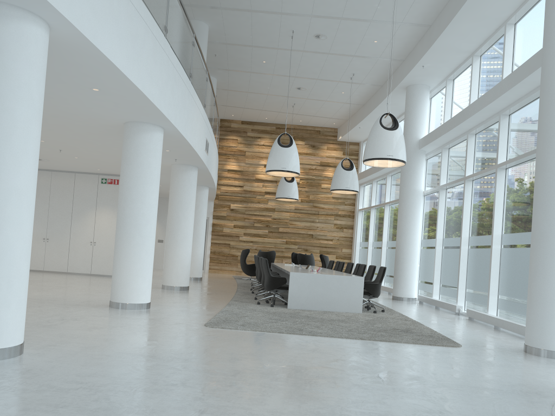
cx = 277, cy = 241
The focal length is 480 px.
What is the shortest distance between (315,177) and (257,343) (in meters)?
15.8

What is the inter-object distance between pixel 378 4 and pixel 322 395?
9474 mm

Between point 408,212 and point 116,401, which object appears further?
point 408,212

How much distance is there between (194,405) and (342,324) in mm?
4796

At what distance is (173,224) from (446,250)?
23.0 feet

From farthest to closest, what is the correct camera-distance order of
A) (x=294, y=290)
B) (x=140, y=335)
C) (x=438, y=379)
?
(x=294, y=290) → (x=140, y=335) → (x=438, y=379)

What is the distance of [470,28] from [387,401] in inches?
363

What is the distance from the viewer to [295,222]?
823 inches

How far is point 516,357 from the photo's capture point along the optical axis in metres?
6.14

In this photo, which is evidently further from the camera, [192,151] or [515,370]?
[192,151]

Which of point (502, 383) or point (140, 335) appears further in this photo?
point (140, 335)

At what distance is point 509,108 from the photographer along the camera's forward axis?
932cm

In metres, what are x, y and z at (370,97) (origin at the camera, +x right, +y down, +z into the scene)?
(3.25, -4.99, 16.70)

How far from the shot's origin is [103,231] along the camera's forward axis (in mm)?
14488

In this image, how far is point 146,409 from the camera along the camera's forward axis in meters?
3.24

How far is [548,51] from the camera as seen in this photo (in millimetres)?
6537

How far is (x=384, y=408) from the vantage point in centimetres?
363

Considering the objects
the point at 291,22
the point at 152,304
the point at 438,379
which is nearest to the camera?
the point at 438,379

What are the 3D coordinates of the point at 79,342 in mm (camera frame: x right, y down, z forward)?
(-2125, 1085, 5171)

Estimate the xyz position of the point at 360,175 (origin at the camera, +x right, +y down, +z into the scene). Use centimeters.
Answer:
(338, -269, 1954)

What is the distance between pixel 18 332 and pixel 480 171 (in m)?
9.41

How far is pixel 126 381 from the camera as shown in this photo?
12.6ft

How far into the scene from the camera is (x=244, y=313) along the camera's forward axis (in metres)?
8.36
